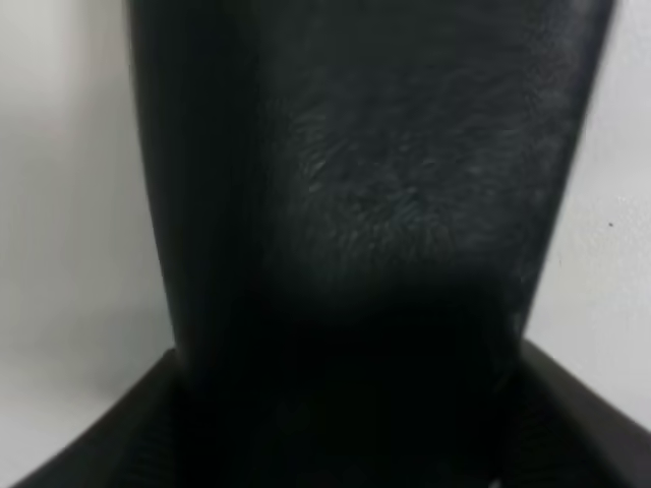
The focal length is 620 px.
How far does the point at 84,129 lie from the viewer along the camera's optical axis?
0.117 m

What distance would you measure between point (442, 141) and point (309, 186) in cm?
2.0

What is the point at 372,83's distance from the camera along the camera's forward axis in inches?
3.28

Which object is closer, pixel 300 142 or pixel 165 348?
pixel 300 142

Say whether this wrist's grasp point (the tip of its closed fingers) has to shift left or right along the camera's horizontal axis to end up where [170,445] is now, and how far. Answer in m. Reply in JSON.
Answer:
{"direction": "left", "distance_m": 0.028}

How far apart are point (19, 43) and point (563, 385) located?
0.109m

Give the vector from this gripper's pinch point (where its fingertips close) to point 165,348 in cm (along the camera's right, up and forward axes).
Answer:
(-3.9, 0.6, 1.4)

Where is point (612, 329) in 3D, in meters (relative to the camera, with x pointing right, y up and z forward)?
(0.058, -0.017, 0.127)

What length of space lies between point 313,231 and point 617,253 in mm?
67

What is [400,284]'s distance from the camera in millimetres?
93

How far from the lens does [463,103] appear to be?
0.281 ft

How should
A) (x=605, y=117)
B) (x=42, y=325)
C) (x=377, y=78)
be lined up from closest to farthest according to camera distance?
(x=377, y=78), (x=605, y=117), (x=42, y=325)

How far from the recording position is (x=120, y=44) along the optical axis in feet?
0.365

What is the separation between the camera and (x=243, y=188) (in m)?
0.086

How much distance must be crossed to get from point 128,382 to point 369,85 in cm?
9.0

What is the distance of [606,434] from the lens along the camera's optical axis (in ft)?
0.272

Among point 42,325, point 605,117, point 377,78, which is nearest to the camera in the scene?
point 377,78

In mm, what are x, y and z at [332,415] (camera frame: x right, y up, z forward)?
(1, -27, 99)

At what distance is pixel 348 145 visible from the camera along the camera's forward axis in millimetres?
86

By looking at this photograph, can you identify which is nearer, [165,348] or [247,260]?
[247,260]

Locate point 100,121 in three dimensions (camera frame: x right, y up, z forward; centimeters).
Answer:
(-4.2, 2.3, 11.6)

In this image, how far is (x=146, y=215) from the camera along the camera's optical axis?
123mm

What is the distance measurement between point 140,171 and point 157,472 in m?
0.056

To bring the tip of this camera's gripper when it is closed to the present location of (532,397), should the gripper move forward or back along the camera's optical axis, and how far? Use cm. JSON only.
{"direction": "back", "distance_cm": 2.3}

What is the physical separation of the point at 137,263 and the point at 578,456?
8.8 centimetres

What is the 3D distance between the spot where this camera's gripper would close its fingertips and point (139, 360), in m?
0.047

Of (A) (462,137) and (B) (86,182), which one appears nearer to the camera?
(A) (462,137)
